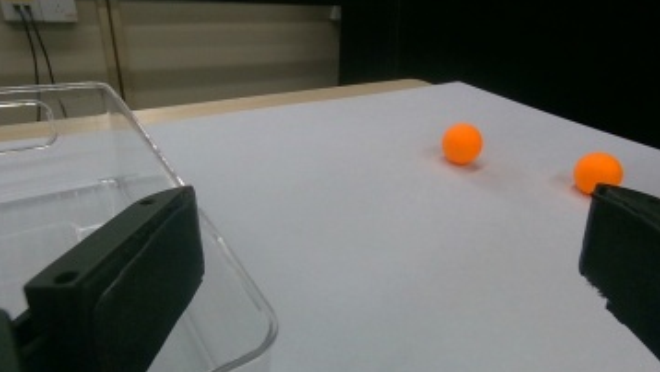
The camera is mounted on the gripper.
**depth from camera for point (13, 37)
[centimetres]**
approximately 117.9 centimetres

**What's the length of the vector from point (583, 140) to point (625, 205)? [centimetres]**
approximately 50.2 centimetres

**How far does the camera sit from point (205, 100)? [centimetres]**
approximately 161.6 centimetres

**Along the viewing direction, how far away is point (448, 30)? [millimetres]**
approximately 1248 millimetres

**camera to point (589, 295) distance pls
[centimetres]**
approximately 24.9 centimetres

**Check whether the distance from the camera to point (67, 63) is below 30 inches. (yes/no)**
no

